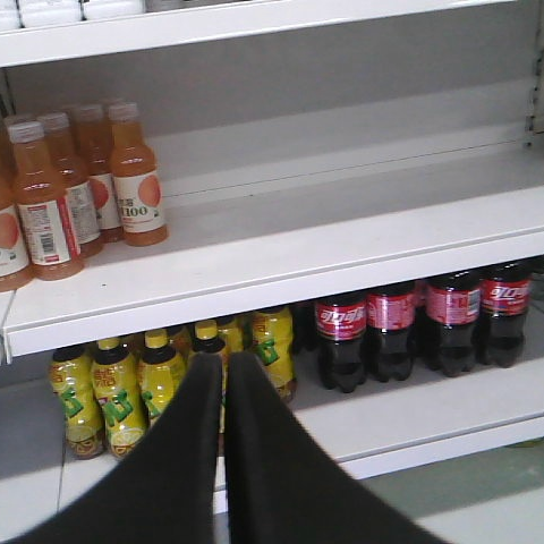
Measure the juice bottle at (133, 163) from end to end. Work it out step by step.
Actual span ≈ 19.4 cm
Edge pixels: (123, 103), (147, 243)
Span in pixels = √((147 - 123)² + (243 - 103)²) = 142 px
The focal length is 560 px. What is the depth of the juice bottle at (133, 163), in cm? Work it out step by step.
Distance from the camera = focal length · actual span / span in pixels = 560 · 19.4 / 142 = 76.5 cm
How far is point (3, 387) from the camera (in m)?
1.03
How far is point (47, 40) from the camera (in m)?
0.51
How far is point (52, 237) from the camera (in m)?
0.71
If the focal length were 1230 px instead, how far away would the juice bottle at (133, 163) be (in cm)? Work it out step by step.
Distance from the camera = focal length · actual span / span in pixels = 1230 · 19.4 / 142 = 168.0 cm
